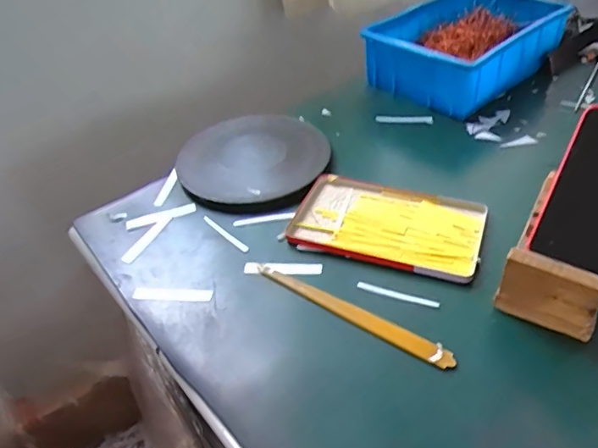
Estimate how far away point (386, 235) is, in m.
0.530
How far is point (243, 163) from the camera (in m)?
0.612
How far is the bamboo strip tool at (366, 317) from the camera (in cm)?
45.5
